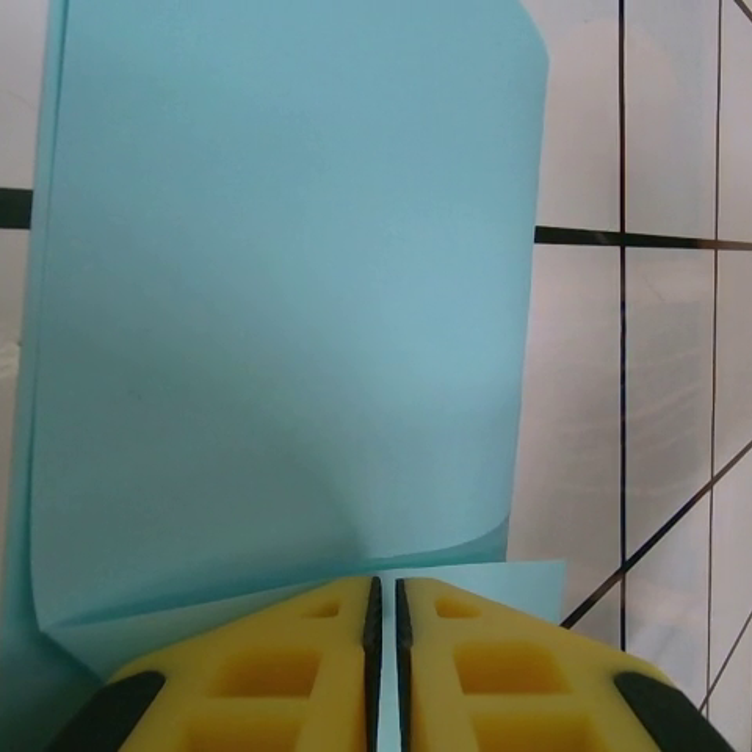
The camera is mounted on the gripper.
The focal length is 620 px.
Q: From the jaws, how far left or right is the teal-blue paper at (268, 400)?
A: 0.017 m to the left
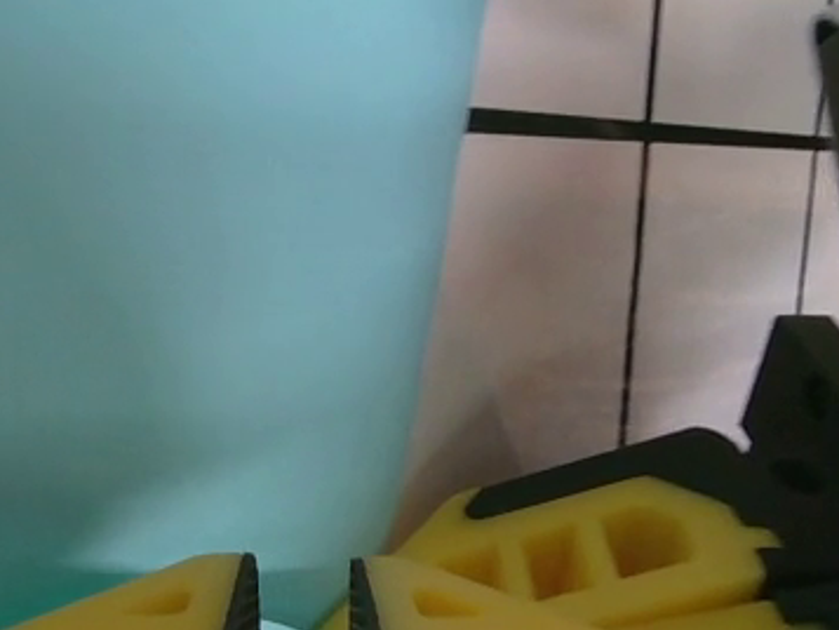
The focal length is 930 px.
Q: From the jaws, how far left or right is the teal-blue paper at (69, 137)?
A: 0.024 m to the left
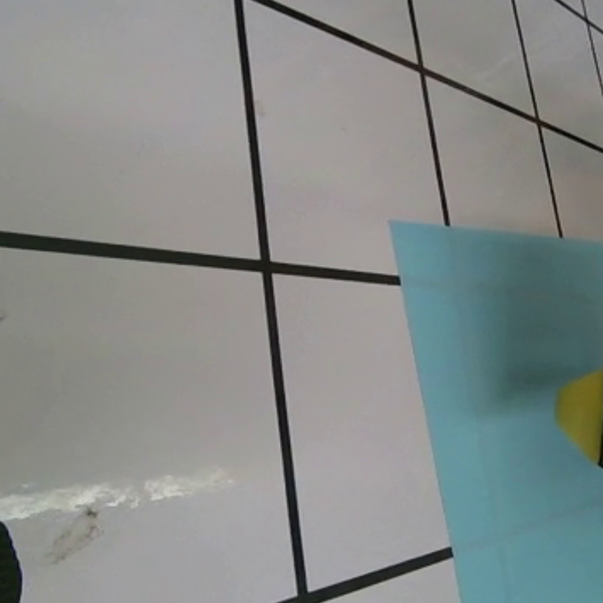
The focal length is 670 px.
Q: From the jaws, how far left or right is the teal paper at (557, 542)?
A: 0.096 m to the right
